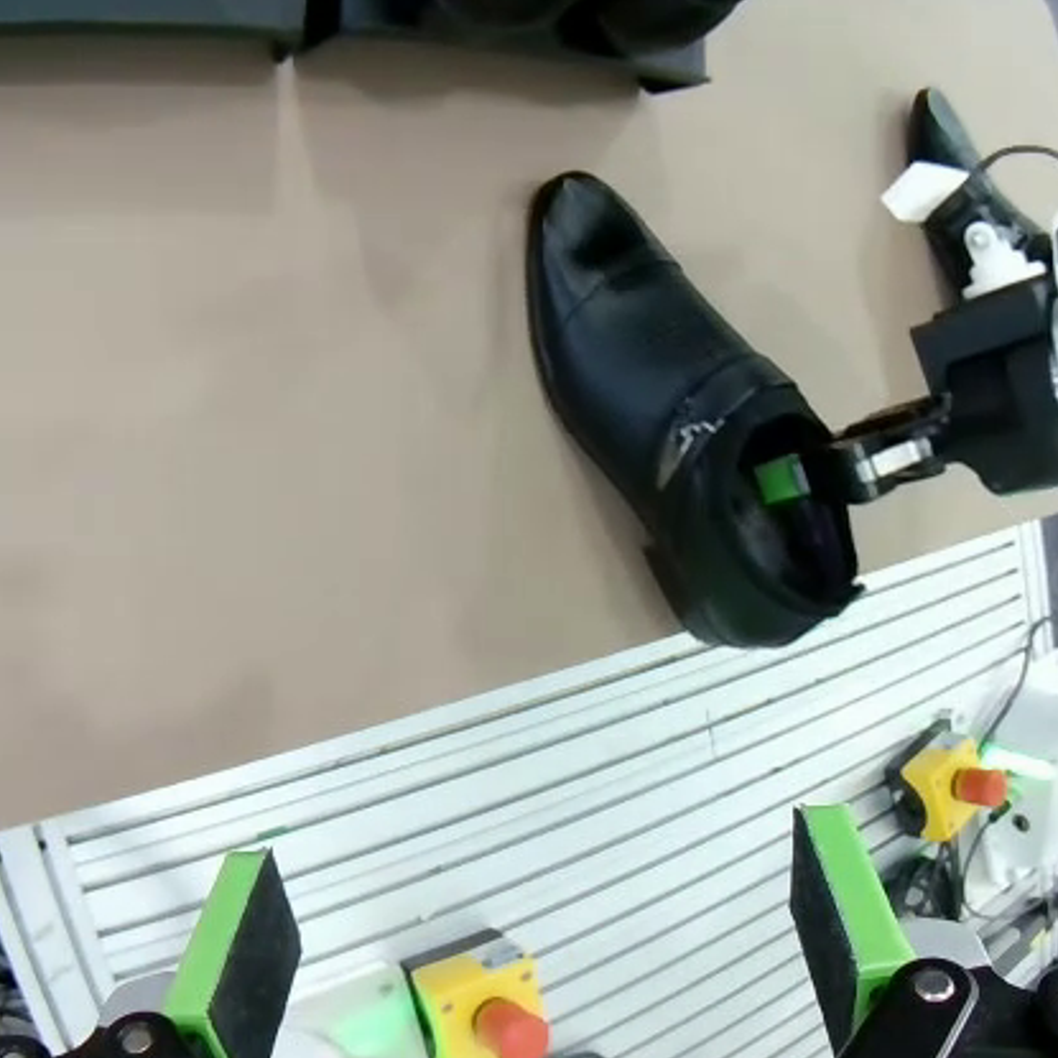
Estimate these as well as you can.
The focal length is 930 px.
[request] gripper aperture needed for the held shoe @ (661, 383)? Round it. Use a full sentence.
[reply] For the held shoe @ (661, 383), the width is 10 cm.
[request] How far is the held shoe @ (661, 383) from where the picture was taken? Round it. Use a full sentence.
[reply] Looking through the camera, the held shoe @ (661, 383) is about 44 cm away.
